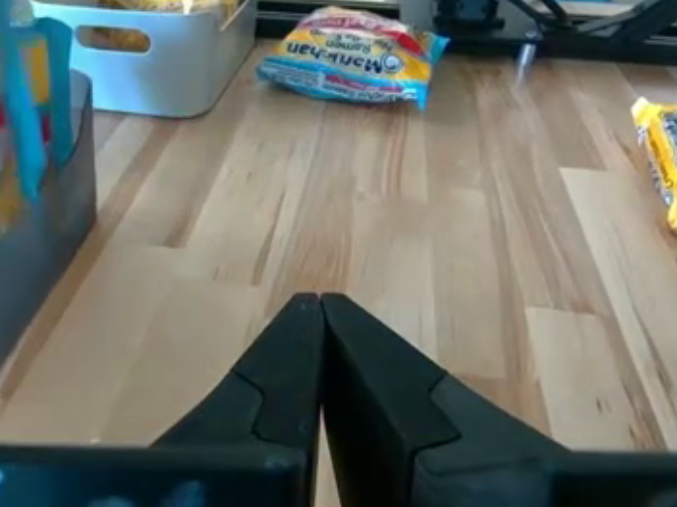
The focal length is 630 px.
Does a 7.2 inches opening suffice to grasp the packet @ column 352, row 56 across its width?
Yes.
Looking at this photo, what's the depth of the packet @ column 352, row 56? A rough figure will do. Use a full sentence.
The packet @ column 352, row 56 sits 19 inches from the camera.
